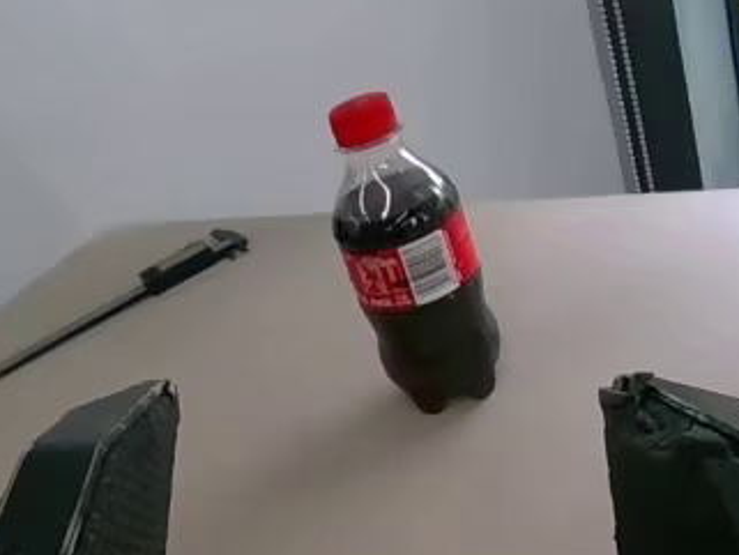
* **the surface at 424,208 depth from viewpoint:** 38.8 centimeters
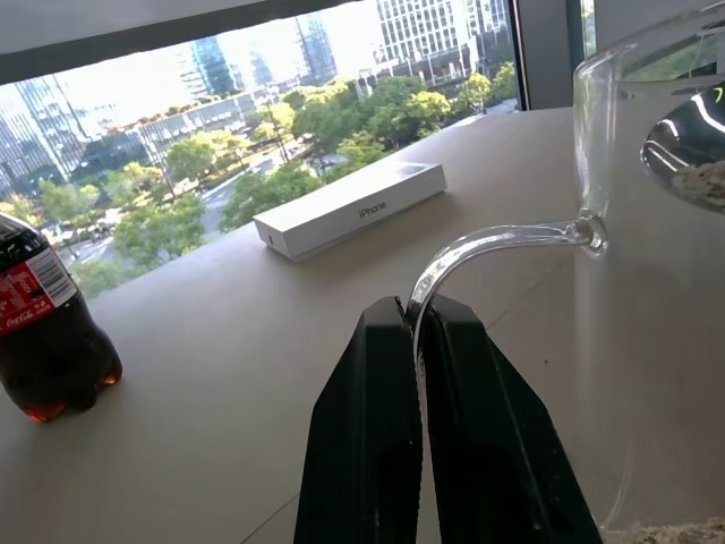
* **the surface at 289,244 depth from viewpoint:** 39.1 centimeters
